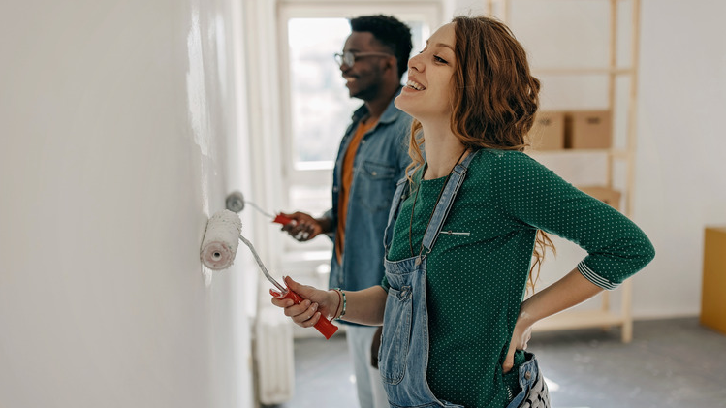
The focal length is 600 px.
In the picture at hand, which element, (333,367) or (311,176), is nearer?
(333,367)

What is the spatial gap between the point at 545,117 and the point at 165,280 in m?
2.84

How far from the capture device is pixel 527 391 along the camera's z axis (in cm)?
105

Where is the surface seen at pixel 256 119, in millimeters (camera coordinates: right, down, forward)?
(-621, -491, 3499)

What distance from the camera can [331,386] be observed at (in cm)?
298

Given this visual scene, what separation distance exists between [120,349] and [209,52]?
75 cm

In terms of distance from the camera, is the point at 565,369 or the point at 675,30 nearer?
the point at 565,369

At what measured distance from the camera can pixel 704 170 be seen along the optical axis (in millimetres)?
3883

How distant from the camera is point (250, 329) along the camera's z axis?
2.71 meters

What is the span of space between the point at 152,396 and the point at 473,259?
560mm

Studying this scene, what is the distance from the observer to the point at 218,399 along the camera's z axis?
1.11 metres

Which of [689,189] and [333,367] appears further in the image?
[689,189]

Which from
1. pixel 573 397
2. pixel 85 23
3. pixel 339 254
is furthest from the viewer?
pixel 573 397

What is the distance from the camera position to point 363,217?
1.76 metres

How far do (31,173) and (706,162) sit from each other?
13.9 feet

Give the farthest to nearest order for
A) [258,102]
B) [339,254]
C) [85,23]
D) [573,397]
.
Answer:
[258,102] > [573,397] > [339,254] > [85,23]

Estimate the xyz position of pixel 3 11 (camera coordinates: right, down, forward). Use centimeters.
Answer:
(-24, -13, 39)

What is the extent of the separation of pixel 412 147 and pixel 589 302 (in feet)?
9.85

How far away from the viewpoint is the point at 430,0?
371 centimetres

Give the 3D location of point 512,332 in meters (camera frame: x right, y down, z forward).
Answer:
(0.26, 0.22, 1.04)

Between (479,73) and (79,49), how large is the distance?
2.33ft

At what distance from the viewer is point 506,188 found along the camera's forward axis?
3.19 feet

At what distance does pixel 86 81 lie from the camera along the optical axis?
501 mm
